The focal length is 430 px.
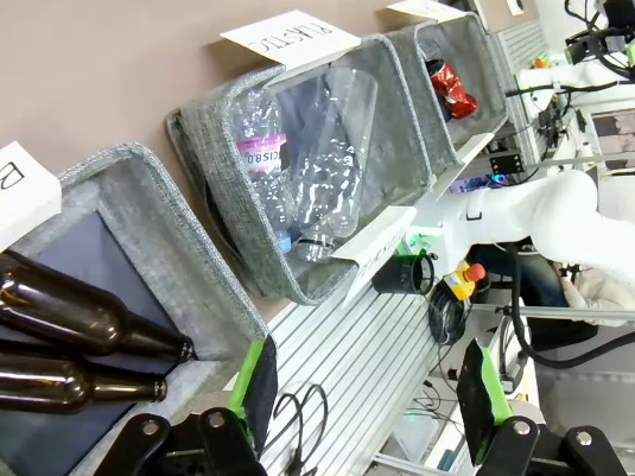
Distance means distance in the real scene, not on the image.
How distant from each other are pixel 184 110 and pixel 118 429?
0.30m

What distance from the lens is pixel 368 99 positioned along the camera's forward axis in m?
0.54

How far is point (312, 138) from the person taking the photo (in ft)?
1.66

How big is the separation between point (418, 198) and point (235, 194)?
0.27 m

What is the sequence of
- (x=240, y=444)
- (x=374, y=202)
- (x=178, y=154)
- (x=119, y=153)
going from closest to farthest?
(x=240, y=444)
(x=119, y=153)
(x=178, y=154)
(x=374, y=202)

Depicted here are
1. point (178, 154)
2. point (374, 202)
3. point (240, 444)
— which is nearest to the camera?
point (240, 444)

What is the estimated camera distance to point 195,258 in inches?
13.51

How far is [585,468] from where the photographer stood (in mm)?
74

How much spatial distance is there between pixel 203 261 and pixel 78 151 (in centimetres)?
15.5

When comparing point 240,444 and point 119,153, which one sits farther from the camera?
point 119,153

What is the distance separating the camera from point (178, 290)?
0.39 metres

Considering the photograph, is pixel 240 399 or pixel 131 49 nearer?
pixel 240 399

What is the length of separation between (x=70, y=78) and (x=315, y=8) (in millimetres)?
334

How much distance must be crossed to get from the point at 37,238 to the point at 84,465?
0.21m

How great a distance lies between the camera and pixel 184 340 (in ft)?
1.32

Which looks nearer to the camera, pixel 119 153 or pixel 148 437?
pixel 148 437

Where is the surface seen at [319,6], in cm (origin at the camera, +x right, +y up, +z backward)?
(0.2, 31.5, -53.0)

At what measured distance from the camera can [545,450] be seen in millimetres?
85

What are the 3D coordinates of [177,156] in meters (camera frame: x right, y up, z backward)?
(-0.138, 0.082, -0.406)

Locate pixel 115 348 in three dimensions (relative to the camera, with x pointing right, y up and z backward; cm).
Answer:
(-17.3, -9.2, -33.3)

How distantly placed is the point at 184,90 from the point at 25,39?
0.563 feet

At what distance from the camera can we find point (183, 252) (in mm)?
351

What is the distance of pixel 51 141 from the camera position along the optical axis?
32.3cm
